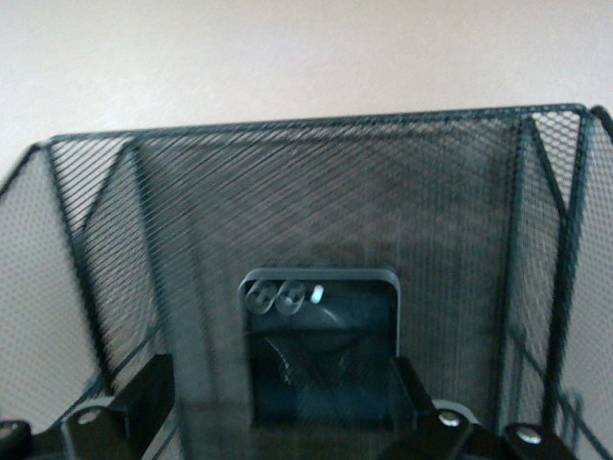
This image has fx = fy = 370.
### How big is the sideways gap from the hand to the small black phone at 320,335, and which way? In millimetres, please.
Right by 19 mm.

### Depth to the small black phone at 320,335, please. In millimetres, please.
~231 mm.

